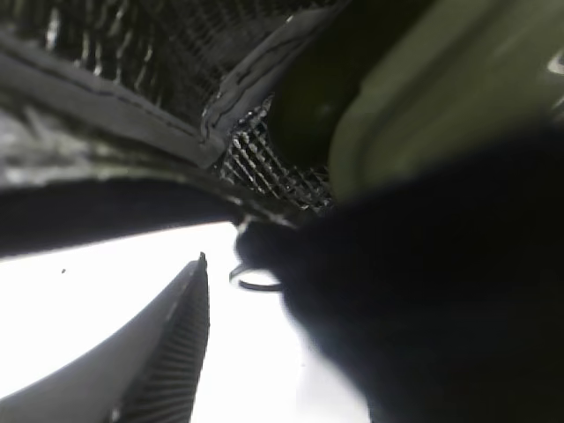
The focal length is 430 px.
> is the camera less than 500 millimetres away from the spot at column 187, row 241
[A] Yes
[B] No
A
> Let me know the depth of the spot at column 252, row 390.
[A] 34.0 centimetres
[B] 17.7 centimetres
B
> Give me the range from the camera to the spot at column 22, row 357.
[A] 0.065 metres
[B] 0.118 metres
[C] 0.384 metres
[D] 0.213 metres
D
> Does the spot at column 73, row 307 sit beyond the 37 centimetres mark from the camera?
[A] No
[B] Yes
A
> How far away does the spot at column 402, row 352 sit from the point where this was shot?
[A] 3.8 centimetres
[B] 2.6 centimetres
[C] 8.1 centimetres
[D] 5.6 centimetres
C
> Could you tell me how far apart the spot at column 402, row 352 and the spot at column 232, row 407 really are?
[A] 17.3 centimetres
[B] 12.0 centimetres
B
